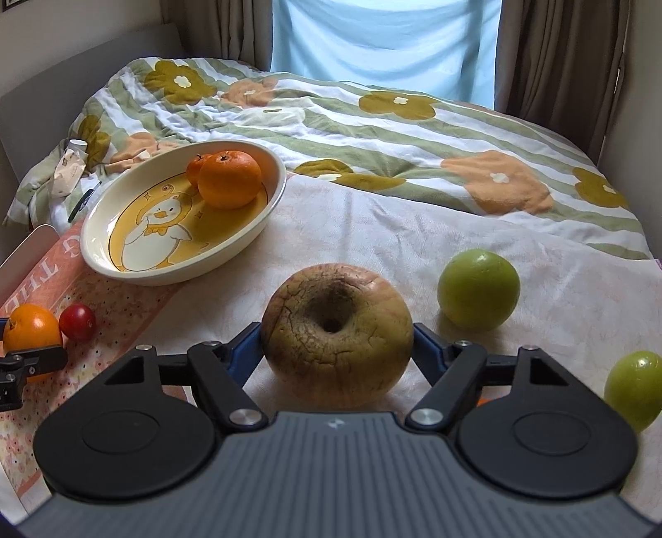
### Work out how far the surface at [487, 310] is from the camera's viewpoint. (Unit: millimeters) Leave out the unit.
162

### Which one is deeper in the image, the surface at [164, 119] or the surface at [131, 281]?
surface at [164, 119]

### What's the camera-distance offset of the surface at [418, 70] beyond the surface at [402, 207] in millimeters? Leave out the unit.
949

### camera distance: the surface at [280, 514] less than the surface at [152, 258]?
Yes

### How far is the surface at [131, 281] away from the surface at [280, 514] in millimeters? Leave out the unit.
201

### Can you measure the surface at [487, 310] to the surface at [418, 70] in millimeters? Leave out the unit.
1424

